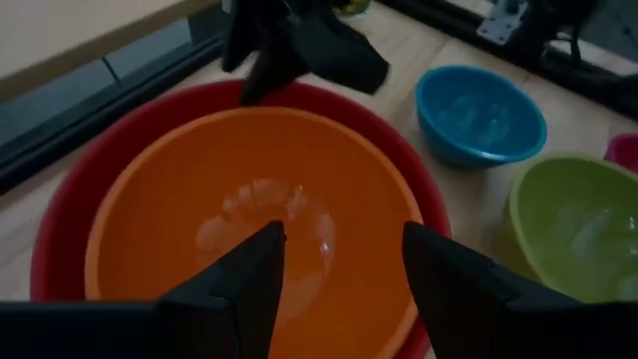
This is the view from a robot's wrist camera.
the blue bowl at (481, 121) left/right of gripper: Right.
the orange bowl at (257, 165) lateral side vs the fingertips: Left.
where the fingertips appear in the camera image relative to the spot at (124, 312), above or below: Above.
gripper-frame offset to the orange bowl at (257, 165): 7 cm to the left / 3 cm down / 18 cm forward.
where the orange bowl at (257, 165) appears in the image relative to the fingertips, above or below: Above.
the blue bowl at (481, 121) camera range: 41 cm.
